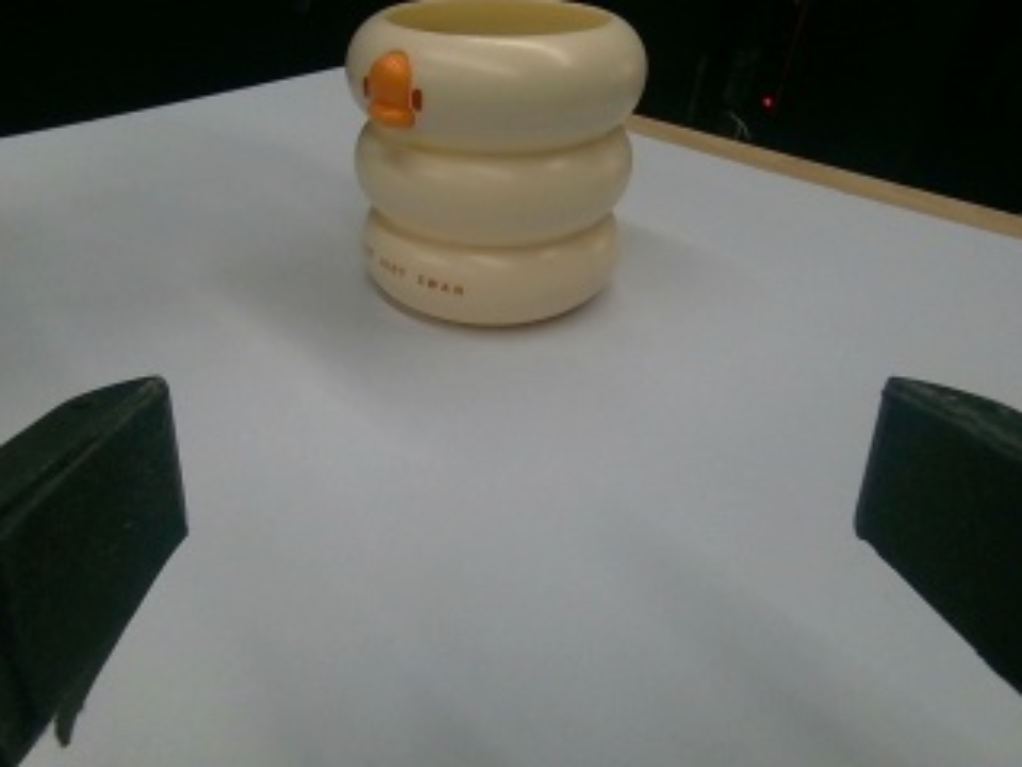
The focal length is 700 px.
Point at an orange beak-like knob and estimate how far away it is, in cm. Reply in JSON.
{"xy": [394, 100], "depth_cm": 20.8}
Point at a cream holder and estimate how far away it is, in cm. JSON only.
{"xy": [493, 81], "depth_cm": 19.9}
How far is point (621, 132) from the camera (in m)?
0.239
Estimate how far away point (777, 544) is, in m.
0.178
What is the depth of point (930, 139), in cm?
135.0
